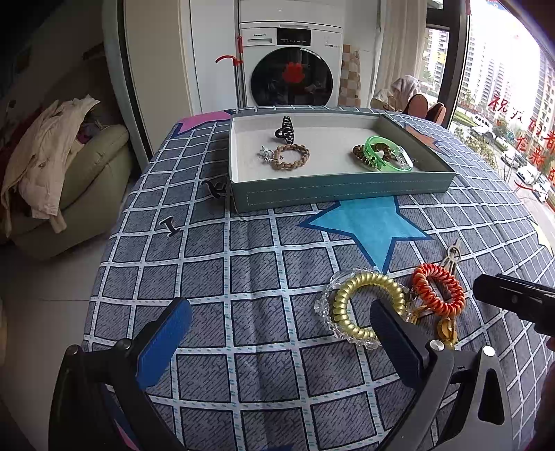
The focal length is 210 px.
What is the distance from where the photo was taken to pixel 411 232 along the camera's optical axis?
7.37 inches

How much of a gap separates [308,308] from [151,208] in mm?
203

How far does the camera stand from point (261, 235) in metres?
0.185

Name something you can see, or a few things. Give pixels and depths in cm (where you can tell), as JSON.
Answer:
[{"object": "orange coil tie", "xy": [438, 289]}, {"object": "green bangle", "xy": [387, 153]}, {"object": "braided brown ring", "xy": [290, 157]}, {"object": "black pin", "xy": [170, 226], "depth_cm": 19.8}, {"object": "teal tray", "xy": [332, 194], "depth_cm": 20.4}, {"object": "clear bead bracelet", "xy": [326, 305]}]

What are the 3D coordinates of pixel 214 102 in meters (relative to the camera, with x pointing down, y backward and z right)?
(-0.807, -1.055, -0.393)

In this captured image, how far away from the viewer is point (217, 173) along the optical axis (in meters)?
0.250

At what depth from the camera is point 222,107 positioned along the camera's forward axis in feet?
3.576

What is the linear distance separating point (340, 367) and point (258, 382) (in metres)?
0.052

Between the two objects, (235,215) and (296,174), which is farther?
(296,174)

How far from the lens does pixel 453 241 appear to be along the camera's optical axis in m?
0.179

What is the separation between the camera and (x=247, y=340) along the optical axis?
128 millimetres

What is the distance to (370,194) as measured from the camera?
214mm

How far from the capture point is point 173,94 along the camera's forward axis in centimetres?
72.1

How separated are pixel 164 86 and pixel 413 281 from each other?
3.548ft

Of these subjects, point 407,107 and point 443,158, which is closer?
point 443,158

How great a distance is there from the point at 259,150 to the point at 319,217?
0.480ft

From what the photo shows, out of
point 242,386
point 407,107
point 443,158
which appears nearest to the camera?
point 242,386

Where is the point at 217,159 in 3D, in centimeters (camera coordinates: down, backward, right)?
(-10.7, -27.3, -8.6)
